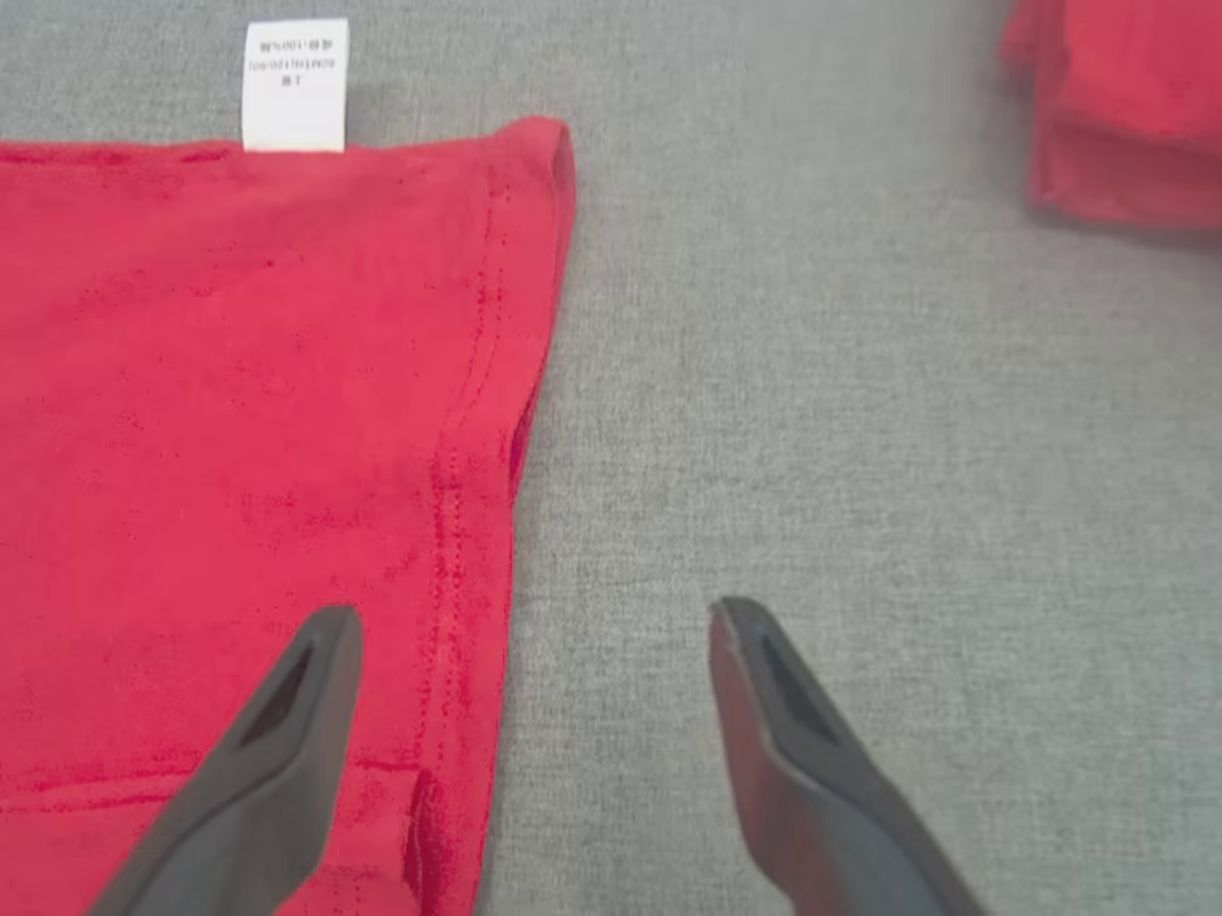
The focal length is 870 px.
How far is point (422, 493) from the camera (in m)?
0.190
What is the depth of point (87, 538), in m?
0.199
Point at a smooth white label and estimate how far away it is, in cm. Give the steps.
Location: (299, 51)
Edges: (296, 21), (296, 150)
Span in pixels = 150 - 21 = 129 px
Physical span ≈ 3.1 cm
Depth = focal length × physical span / span in pixels = 870 × 3.1 / 129 = 20.9 cm
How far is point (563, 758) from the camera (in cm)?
17.6
